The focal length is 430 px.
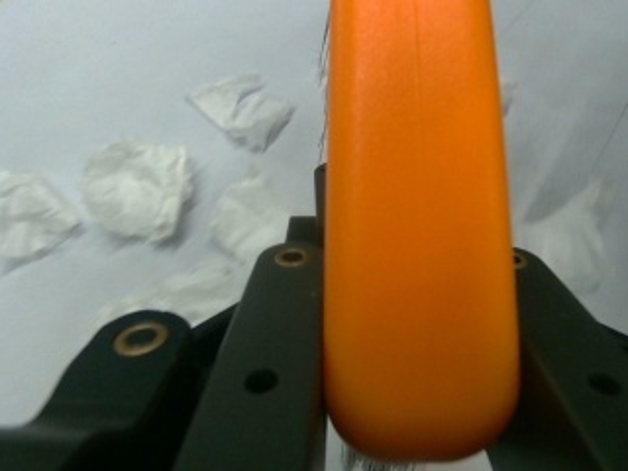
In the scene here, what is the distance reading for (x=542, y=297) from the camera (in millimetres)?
73

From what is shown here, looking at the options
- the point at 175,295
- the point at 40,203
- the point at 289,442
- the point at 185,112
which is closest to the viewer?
the point at 289,442

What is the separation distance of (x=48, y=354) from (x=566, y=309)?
0.185 metres

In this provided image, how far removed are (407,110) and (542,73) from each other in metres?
0.252

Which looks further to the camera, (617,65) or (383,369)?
(617,65)

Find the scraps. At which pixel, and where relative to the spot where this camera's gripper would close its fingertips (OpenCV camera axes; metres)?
[136,187], offset (-0.094, -0.018, 0.095)

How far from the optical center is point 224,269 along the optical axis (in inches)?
7.44

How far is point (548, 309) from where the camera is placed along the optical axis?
0.069 metres

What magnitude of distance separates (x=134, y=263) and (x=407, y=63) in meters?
0.164

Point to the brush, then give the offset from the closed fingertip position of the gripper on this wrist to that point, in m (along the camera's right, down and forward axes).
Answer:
(420,244), offset (0.003, 0.006, -0.045)

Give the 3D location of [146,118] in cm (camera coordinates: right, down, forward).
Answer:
(-9.3, -6.5, 24.5)

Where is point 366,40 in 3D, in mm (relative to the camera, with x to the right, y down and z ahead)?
(8, -32, 69)

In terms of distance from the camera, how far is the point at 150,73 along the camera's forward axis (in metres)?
0.267

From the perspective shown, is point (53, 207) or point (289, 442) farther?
point (53, 207)

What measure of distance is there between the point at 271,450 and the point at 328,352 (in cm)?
1.8

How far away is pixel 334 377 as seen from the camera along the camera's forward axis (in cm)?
6.2

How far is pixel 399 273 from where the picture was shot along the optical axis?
2.43 inches

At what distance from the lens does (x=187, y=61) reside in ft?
0.896

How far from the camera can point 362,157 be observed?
2.57 inches
